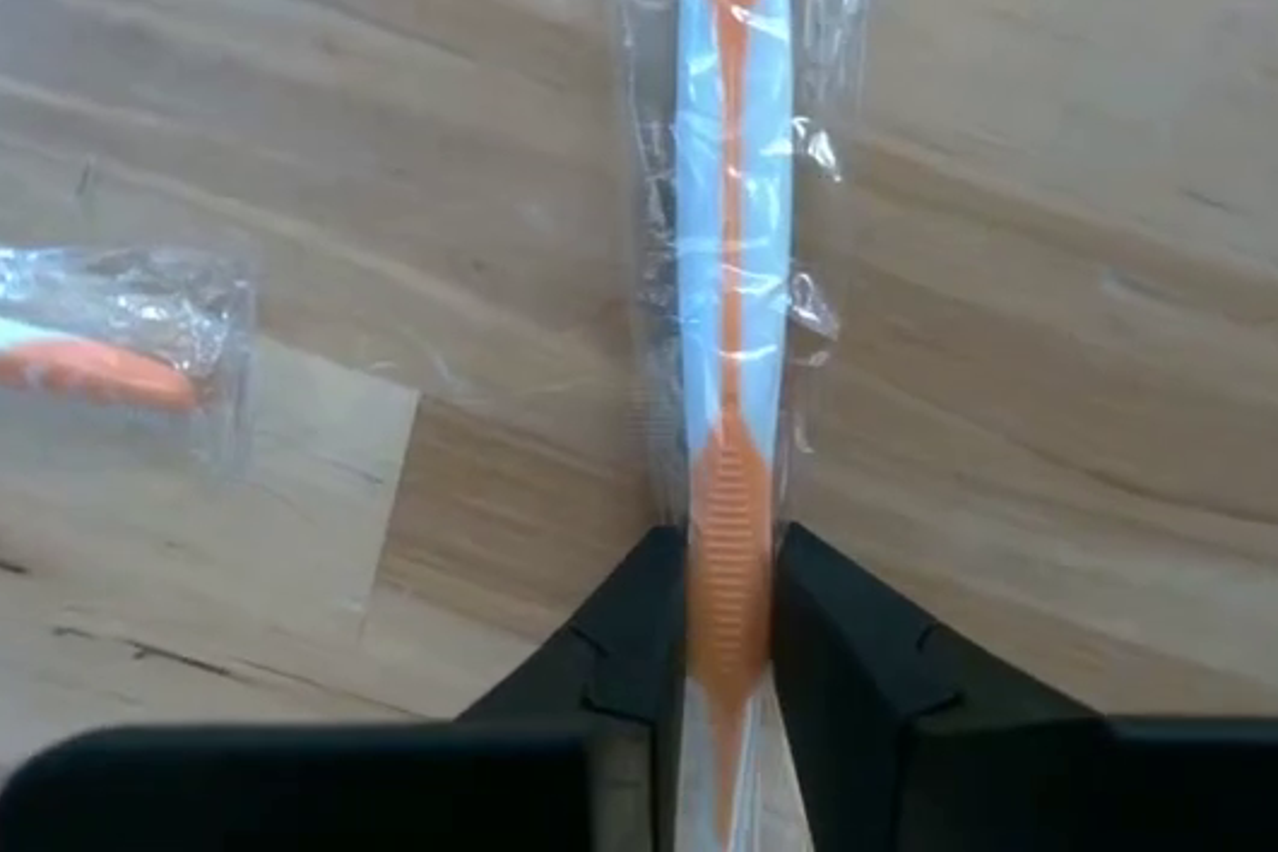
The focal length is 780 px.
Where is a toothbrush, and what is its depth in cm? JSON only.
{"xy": [754, 222], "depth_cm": 9.1}
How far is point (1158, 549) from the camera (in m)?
0.099
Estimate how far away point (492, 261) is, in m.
0.099
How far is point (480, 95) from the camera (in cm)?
9.4
